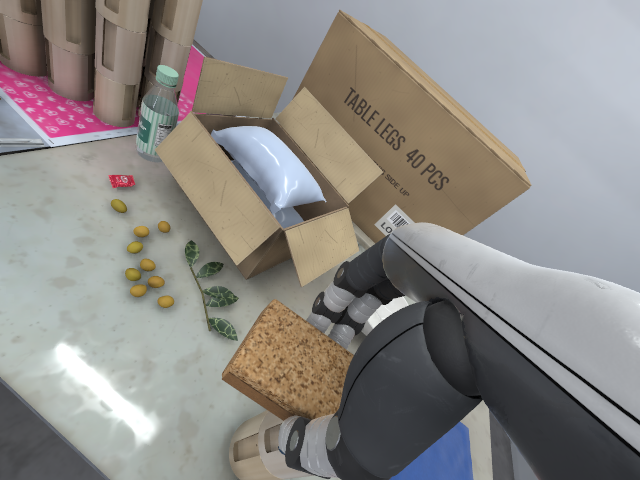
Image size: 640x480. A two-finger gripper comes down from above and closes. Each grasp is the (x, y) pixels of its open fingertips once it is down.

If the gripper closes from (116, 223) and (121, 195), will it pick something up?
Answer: Yes

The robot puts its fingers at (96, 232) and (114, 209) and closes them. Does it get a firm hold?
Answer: No

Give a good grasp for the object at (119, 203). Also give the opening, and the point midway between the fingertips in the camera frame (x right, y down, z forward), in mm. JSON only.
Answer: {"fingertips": [[99, 203], [136, 213]], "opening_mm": 53, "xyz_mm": [-335, -52, 465]}

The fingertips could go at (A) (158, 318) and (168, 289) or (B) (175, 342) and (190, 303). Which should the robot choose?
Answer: A

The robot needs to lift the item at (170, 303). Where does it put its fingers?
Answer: [[159, 315], [168, 292]]

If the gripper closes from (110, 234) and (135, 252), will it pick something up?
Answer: No

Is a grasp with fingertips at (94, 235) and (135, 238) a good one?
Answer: No

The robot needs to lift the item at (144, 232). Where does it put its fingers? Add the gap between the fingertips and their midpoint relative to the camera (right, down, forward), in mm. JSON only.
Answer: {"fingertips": [[130, 225], [151, 243]], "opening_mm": 45, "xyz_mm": [-294, -9, 460]}

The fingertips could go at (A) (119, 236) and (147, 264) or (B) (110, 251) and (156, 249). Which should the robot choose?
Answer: B

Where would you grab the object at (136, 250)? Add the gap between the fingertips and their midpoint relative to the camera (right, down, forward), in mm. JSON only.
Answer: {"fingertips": [[125, 241], [144, 257]], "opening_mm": 38, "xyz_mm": [-291, 15, 440]}

